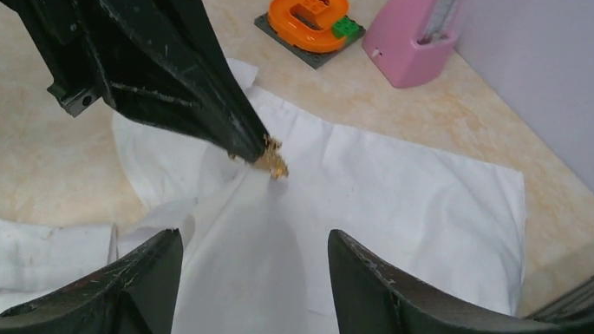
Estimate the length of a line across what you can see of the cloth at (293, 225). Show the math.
Actual span ≈ 44.2 cm
Edge pixels: (137, 225), (524, 225)
Span in the image = 524 - 137 = 387 px
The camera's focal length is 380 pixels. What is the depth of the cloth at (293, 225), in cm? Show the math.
Depth = focal length * actual span / span in the image = 380 * 44.2 / 387 = 43.4 cm
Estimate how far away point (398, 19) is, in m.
0.512
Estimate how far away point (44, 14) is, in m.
0.141
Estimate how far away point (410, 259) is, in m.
0.407
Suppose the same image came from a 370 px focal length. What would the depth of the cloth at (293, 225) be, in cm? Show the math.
Depth = focal length * actual span / span in the image = 370 * 44.2 / 387 = 42.3 cm
